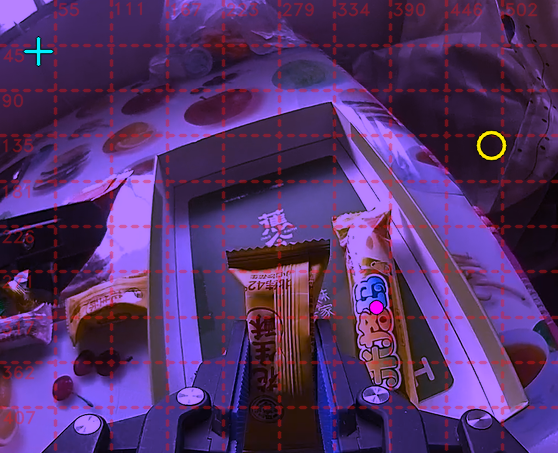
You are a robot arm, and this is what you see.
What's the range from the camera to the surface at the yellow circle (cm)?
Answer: approx. 44.4 cm
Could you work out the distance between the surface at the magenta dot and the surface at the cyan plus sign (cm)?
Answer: approx. 69.8 cm
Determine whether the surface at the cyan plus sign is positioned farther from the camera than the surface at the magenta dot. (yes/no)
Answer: yes
